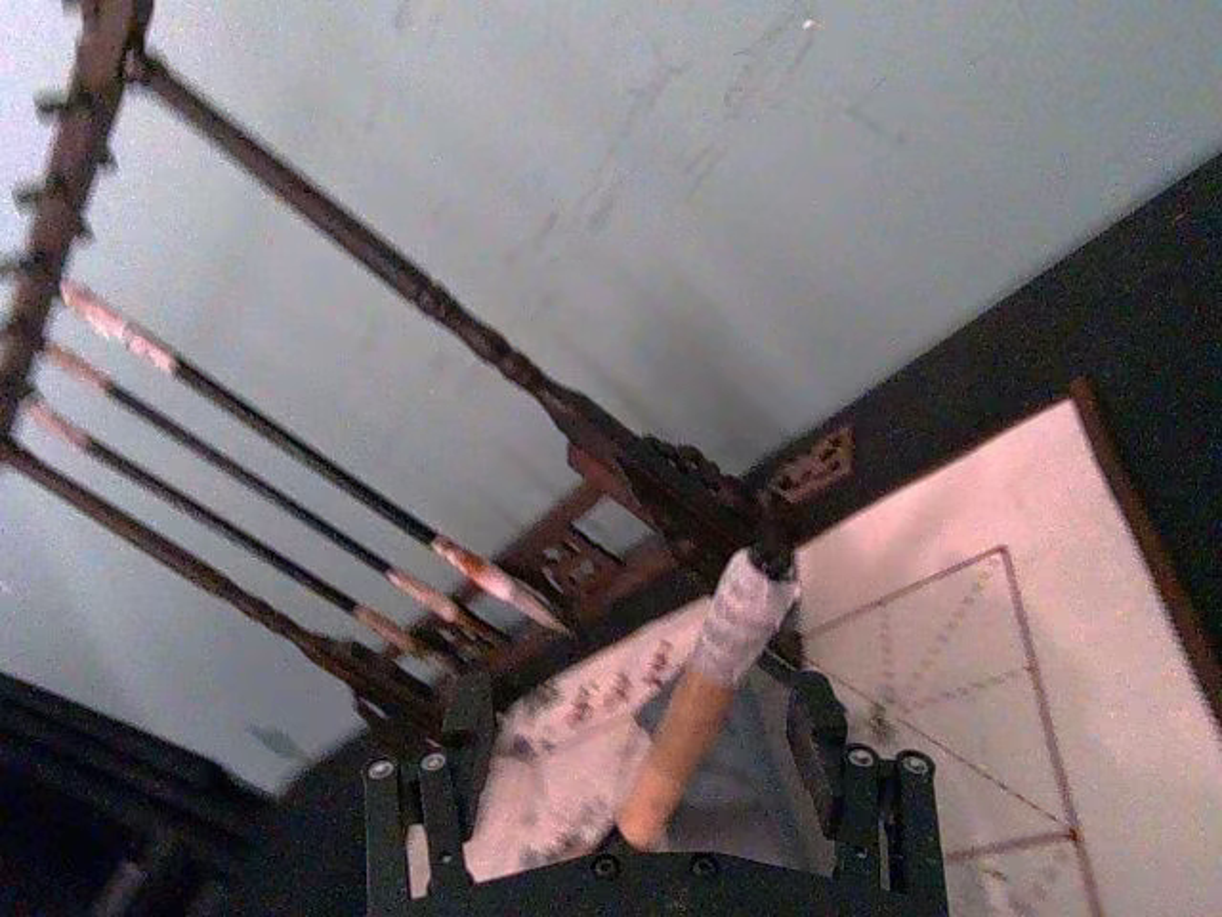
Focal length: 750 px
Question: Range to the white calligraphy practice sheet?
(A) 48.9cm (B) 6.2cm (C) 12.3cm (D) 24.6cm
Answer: D

